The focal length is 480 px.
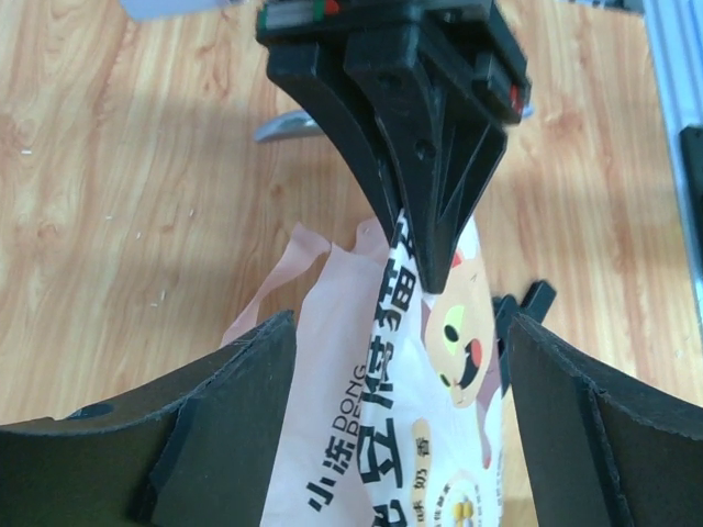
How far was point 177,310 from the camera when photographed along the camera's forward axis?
1.125 ft

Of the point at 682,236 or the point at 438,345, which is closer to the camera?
the point at 438,345

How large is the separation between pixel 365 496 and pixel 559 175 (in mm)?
333

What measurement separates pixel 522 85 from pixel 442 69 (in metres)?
0.062

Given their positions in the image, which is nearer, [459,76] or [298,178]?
[459,76]

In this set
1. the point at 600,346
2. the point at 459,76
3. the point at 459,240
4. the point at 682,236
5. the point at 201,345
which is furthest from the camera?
the point at 682,236

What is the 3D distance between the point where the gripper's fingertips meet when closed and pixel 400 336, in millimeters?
52

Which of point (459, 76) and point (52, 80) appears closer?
point (459, 76)

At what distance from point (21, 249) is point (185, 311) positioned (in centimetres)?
11.6

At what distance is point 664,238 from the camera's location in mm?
406

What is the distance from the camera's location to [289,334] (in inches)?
5.61

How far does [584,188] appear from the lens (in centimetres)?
41.2

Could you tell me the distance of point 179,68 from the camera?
0.403 metres

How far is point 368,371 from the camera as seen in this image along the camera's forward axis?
0.608ft

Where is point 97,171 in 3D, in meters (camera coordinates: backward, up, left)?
(-0.368, 0.067, 0.184)

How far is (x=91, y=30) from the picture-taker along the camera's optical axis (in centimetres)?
40.5

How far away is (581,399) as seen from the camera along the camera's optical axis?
3.35 inches

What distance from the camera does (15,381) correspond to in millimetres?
319

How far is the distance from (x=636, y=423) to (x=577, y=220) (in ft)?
1.224

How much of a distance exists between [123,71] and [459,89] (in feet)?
1.099

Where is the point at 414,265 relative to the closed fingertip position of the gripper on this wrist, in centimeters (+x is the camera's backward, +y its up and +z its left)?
(-5.4, 1.8, -1.2)

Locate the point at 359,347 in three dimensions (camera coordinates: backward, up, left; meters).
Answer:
(-0.235, -0.041, -0.005)

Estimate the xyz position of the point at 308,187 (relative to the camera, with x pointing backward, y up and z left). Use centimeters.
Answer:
(-38.3, 6.0, 3.3)

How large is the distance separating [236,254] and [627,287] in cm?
32.4

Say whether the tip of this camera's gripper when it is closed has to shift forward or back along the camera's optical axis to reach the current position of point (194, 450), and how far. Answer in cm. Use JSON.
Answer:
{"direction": "back", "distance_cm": 6.7}

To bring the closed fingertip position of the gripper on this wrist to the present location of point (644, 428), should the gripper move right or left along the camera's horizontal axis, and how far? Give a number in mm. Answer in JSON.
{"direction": "right", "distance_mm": 27}

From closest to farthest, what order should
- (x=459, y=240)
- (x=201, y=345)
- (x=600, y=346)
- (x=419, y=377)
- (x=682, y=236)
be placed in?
(x=419, y=377) < (x=459, y=240) < (x=201, y=345) < (x=600, y=346) < (x=682, y=236)
